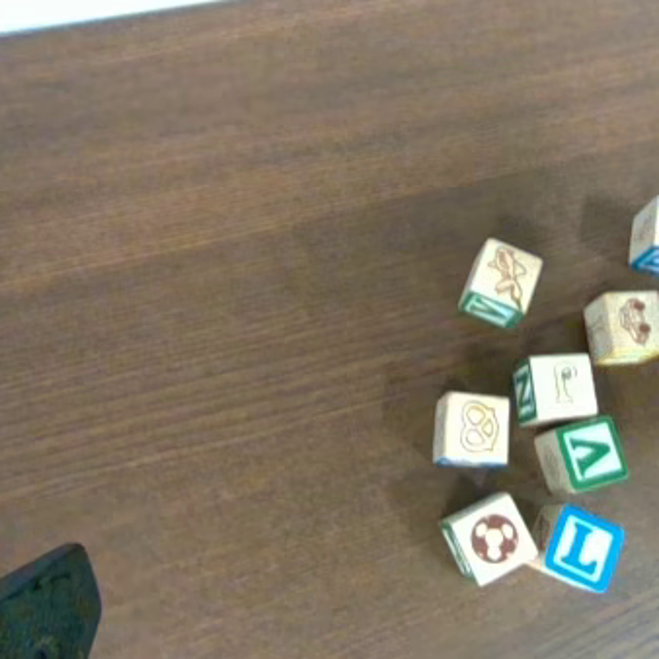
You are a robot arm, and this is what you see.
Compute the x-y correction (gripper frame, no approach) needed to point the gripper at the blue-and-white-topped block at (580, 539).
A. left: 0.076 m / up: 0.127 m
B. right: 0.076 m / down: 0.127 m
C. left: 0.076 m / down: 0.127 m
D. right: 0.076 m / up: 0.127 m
B
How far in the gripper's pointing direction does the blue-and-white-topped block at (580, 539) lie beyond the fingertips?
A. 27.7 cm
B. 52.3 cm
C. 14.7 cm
C
